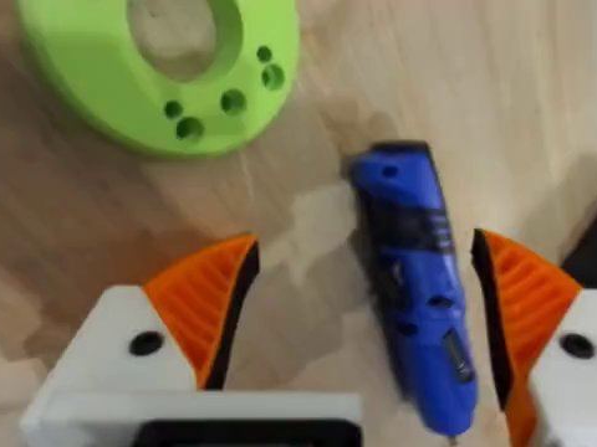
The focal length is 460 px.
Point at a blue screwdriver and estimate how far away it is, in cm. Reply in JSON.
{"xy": [414, 286], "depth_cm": 24.0}
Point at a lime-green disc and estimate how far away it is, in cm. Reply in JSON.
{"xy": [157, 78], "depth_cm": 14.4}
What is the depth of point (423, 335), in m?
0.248
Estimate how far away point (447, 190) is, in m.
0.292
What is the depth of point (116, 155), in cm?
16.0
